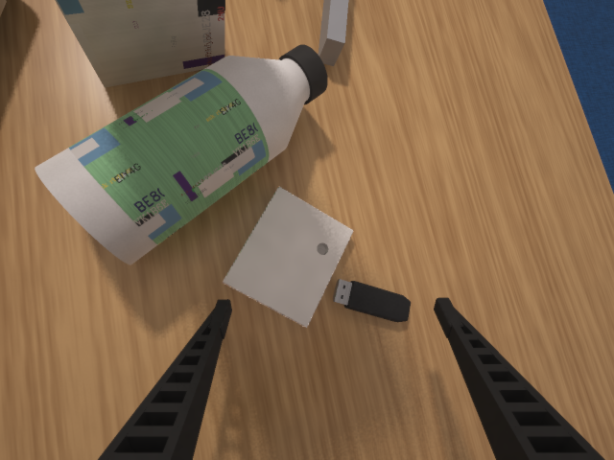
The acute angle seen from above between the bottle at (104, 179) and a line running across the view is 43 degrees.
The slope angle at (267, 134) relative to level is 51 degrees.
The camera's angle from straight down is 18 degrees.
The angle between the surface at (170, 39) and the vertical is 0 degrees.
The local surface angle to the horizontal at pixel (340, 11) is 0 degrees.
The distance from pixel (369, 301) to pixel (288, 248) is 2 inches.
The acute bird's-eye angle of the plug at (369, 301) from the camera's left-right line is 15 degrees.
